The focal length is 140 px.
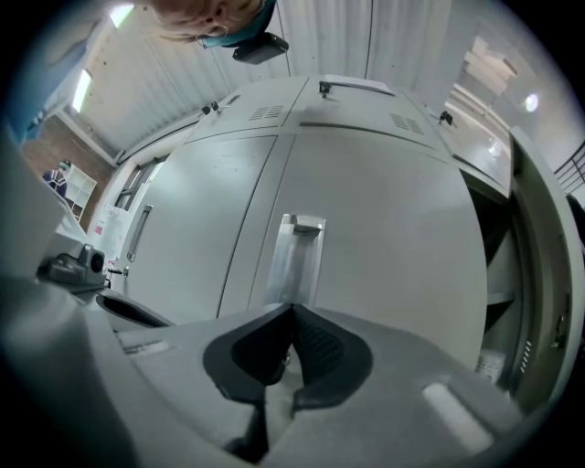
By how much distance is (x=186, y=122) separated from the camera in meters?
1.324

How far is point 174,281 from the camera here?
0.433 ft

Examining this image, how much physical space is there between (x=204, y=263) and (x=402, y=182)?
25.7cm

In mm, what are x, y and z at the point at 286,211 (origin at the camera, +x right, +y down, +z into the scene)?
(-8, -22, 144)

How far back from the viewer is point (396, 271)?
109 mm

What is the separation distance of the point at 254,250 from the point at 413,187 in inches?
8.11

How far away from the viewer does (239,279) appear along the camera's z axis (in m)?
0.125

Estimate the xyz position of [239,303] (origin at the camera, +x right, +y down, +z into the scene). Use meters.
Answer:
(-0.052, 0.066, 0.117)

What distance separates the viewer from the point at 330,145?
0.177 m

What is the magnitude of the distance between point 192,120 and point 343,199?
94.08 inches

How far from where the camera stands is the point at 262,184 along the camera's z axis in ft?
0.536

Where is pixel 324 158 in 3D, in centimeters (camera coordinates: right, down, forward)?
(4.0, -9.9, 16.8)

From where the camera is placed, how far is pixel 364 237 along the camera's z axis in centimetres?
12.4

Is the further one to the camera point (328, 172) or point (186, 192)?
point (186, 192)

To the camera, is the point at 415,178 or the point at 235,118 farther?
the point at 235,118

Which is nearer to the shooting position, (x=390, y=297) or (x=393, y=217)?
(x=390, y=297)

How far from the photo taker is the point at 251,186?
16.4cm

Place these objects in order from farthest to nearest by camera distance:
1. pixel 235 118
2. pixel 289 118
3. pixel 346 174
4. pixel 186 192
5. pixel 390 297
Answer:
pixel 235 118, pixel 289 118, pixel 186 192, pixel 346 174, pixel 390 297

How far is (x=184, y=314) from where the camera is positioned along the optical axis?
4.59 inches

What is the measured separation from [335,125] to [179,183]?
0.291 meters

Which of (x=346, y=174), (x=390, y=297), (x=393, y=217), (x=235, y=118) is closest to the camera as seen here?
(x=390, y=297)

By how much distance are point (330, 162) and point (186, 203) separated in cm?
21.4

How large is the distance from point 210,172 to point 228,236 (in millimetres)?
126
